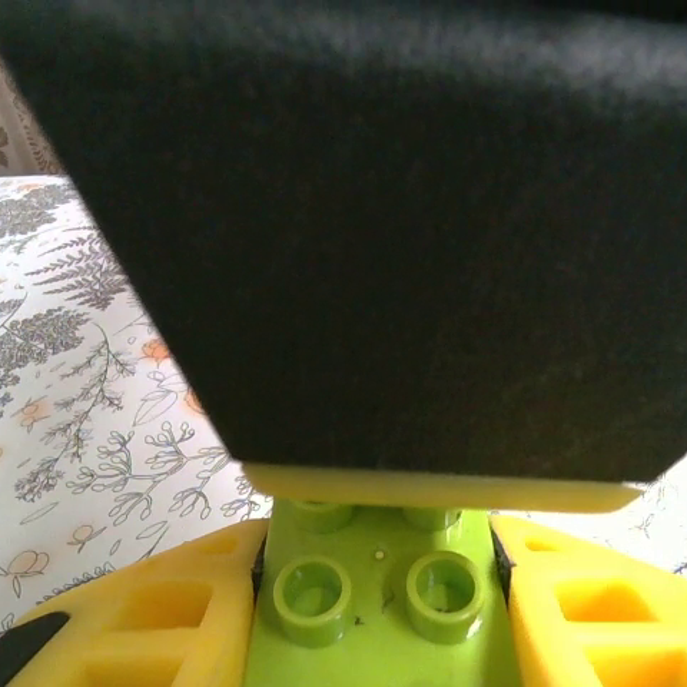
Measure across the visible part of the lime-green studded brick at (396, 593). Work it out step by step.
True size ≈ 3.0 cm
Opposite edges: (259, 593), (501, 593)
Size in pixels = 501 − 259 = 242 px
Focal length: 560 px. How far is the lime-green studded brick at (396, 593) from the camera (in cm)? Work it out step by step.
Depth = focal length × true size / size in pixels = 560 × 3.0 / 242 = 6.9 cm
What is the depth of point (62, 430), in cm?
25.1
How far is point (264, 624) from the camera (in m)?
0.07
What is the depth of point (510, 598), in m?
0.07
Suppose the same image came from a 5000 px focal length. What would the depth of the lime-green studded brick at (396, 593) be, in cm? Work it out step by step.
Depth = focal length × true size / size in pixels = 5000 × 3.0 / 242 = 62.0 cm
